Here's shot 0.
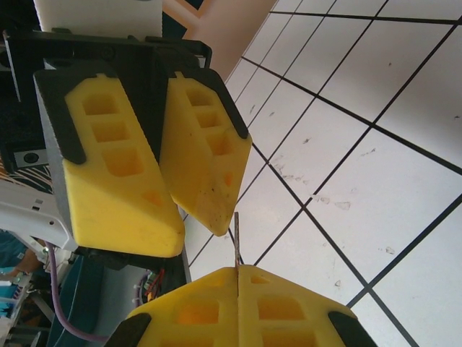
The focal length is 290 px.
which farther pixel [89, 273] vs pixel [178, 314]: pixel [89, 273]
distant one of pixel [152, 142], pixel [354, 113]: pixel [354, 113]
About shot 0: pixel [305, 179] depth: 301 millimetres
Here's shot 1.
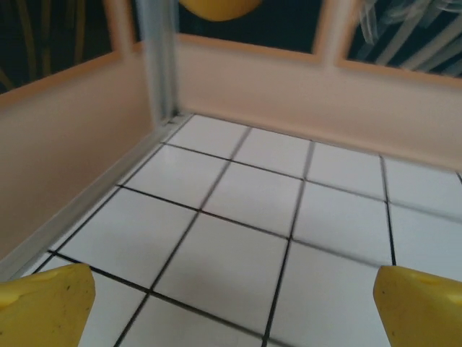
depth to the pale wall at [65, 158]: 336 millimetres
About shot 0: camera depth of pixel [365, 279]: 209 millimetres
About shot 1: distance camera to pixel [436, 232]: 305 millimetres
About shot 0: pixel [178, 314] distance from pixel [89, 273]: 785 millimetres
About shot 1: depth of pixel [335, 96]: 418 millimetres
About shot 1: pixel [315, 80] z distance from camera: 416 millimetres
